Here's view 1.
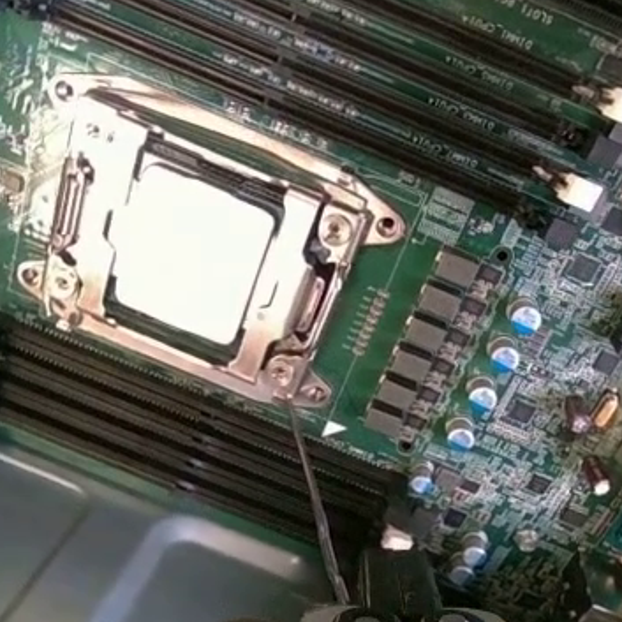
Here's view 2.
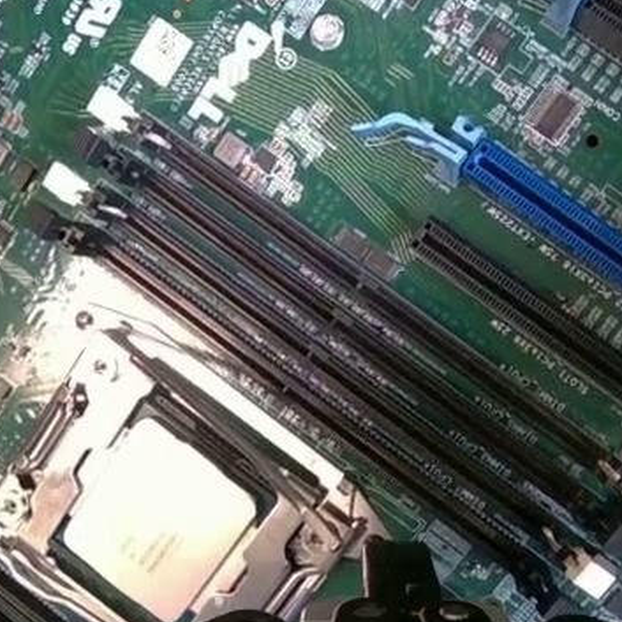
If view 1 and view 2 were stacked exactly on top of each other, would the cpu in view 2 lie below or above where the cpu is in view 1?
below
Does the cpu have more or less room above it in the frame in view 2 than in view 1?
more
